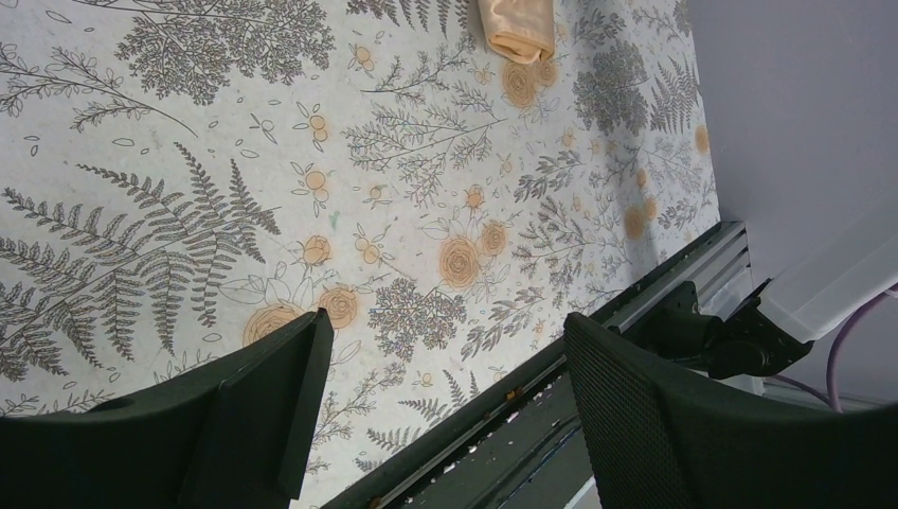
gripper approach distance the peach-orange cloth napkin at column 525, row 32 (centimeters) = 30.0
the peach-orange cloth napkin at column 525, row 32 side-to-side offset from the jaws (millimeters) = right 63
